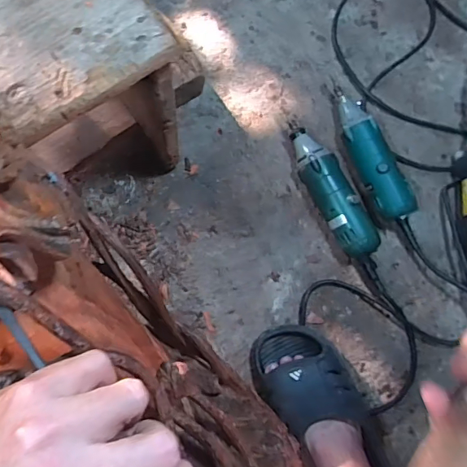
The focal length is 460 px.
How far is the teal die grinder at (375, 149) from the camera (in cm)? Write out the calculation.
Opposite edges: (337, 92), (403, 219)
Actual size ≈ 20.7 cm
Size in pixels = √((403 − 337)² + (219 − 92)²) = 143 px
Depth = focal length × actual size / size in pixels = 460 × 20.7 / 143 = 66.6 cm
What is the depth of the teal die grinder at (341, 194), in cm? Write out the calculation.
Opposite edges: (293, 127), (369, 256)
Actual size ≈ 21.3 cm
Size in pixels = √((369 − 293)² + (256 − 127)²) = 150 px
Depth = focal length × actual size / size in pixels = 460 × 21.3 / 150 = 65.3 cm
